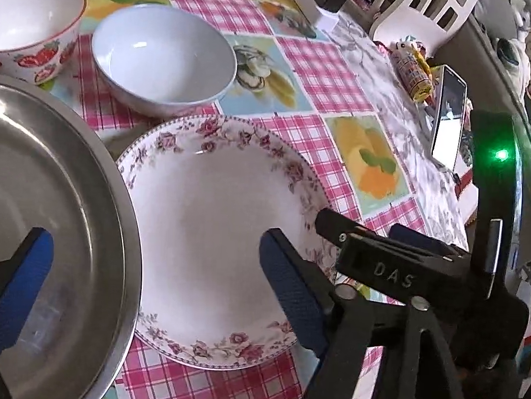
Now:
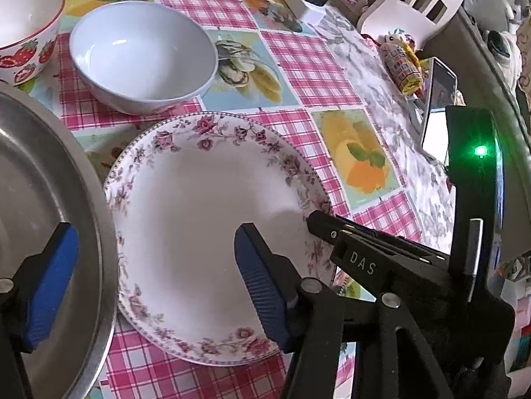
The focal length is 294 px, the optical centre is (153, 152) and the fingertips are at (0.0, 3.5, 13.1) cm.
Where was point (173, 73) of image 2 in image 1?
[192, 76]
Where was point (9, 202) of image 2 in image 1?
[29, 199]
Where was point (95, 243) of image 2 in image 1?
[118, 244]
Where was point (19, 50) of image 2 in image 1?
[41, 50]
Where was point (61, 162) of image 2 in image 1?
[85, 162]
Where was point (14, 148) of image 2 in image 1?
[36, 146]
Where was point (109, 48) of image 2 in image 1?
[130, 50]
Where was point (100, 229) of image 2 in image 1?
[124, 230]
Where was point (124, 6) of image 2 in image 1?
[145, 10]
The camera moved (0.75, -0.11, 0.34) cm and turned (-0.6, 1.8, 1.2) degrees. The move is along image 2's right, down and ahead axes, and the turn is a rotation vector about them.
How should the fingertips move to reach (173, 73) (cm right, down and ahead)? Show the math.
Same point in image 1: (192, 76)
Lens distortion: small
With the camera's turn undone = (192, 76) rotated by (0.6, -1.8, -1.2) degrees = (181, 72)
Disparity in x = 181 - 173 = 8 px, too small to triangulate
Depth by eye ~ 24.9 cm
Right of the camera ~ 1.7 cm
Down from the camera ~ -6.9 cm
From the fingertips = (right, down, depth) - fingertips = (1.7, -6.9, 24.9) - (0.0, 3.5, 13.1) = (1.7, -10.4, 11.8) cm
Between the fingers? no
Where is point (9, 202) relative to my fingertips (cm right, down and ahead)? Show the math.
Same point in image 1: (29, 199)
Lens distortion: too large to triangulate
Depth by eye ~ 16.2 cm
Right of the camera ~ -8.8 cm
Down from the camera ~ 3.0 cm
From the fingertips = (right, down, depth) - fingertips = (-8.8, 3.0, 16.2) - (0.0, 3.5, 13.1) = (-8.8, -0.5, 3.1) cm
Between the fingers? no
